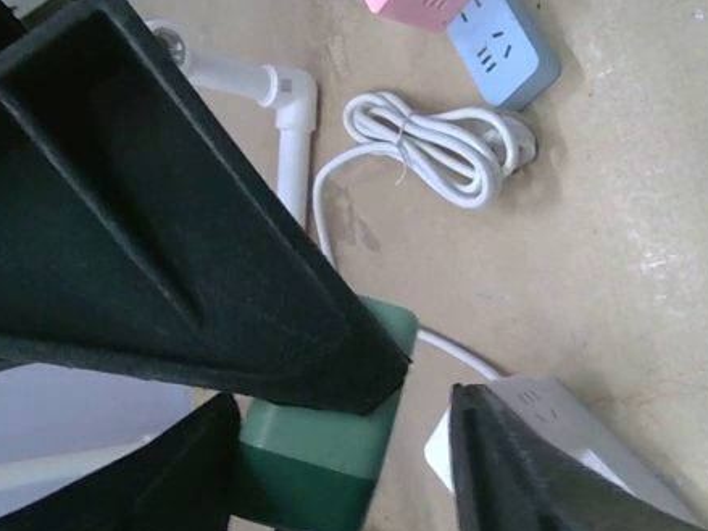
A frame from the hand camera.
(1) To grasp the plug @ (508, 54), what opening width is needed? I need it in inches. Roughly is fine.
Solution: 2 in wide.
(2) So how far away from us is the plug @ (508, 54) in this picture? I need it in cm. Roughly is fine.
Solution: 41 cm from the camera.
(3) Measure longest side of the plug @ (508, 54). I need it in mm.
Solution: I'd say 74 mm.
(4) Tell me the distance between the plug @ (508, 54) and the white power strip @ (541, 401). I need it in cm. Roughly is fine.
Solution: roughly 20 cm
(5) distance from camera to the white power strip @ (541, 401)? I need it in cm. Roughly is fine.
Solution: About 38 cm.
